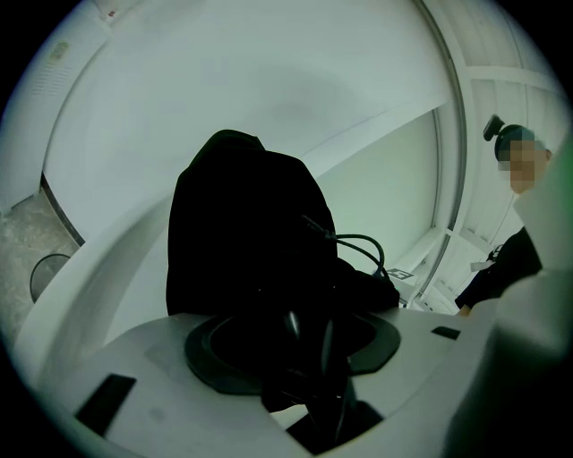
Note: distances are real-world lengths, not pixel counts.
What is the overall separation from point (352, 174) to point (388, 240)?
0.83 m

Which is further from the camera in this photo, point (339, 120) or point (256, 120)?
point (339, 120)

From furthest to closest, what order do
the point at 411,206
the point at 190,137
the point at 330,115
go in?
the point at 411,206 → the point at 330,115 → the point at 190,137

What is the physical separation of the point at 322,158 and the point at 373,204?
58.7 centimetres

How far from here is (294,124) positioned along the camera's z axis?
365 mm

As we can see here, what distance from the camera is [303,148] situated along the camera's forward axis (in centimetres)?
40.8

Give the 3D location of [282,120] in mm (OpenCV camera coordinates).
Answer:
(-17, -334, 351)

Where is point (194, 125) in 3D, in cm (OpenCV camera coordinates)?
(-26.9, -29.9, 28.8)

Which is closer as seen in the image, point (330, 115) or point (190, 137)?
point (190, 137)

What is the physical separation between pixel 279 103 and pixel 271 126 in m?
0.08

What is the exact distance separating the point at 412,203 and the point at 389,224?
0.36 m

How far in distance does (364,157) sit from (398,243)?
1.11 m

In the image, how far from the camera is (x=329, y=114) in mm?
372

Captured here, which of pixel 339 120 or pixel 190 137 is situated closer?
pixel 190 137

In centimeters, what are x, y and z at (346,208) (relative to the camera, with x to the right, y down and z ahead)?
(34.7, -11.6, 75.4)

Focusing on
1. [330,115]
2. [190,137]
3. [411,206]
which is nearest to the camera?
[190,137]

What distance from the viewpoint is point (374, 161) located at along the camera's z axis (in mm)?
659

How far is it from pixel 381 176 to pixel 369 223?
1.084ft

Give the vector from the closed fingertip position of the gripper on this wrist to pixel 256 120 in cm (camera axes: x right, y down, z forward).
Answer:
(-10.1, -37.6, 22.3)

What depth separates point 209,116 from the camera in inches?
11.37

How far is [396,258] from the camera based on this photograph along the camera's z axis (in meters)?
1.37

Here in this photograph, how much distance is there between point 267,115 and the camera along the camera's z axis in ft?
1.10

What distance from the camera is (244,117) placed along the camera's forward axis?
320 mm

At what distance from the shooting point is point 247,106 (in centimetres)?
30.5

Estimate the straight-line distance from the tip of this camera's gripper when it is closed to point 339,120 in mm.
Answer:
548

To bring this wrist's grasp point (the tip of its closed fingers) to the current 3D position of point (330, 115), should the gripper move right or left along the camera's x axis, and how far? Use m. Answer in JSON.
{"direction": "right", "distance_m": 0.140}
